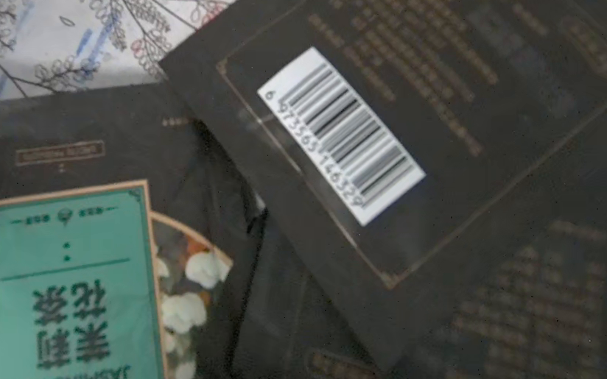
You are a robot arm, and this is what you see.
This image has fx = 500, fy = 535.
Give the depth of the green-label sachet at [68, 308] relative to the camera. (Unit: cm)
Looks like 9.8 cm.
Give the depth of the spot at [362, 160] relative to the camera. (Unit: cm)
10.9 cm.
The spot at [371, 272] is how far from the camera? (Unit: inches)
Looks like 4.2 in.
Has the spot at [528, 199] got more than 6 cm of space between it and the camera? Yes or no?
yes
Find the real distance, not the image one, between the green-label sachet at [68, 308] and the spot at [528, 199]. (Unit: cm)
Around 9.4 cm.
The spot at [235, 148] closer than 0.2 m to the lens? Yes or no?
yes
